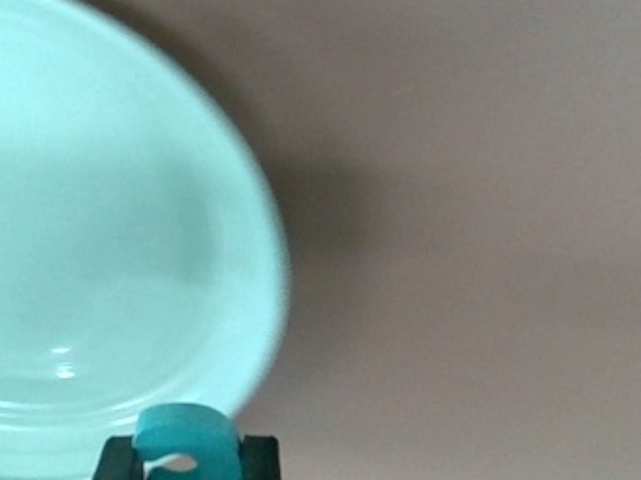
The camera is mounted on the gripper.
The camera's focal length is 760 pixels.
(1) How far from the camera would you say the spot at pixel x=520, y=424 is?
[A] 14.5 cm [B] 6.7 cm [C] 31.2 cm [D] 3.1 cm
Solution: [C]
(2) How far are the spot at pixel x=183, y=326 and the spot at pixel x=136, y=42 from each other?
[A] 10.9 cm [B] 17.3 cm
Solution: [A]
(3) Which one is deeper in the image, the spot at pixel x=406, y=379 or the spot at pixel x=197, y=40?
[A] the spot at pixel x=197, y=40 [B] the spot at pixel x=406, y=379
Solution: [B]
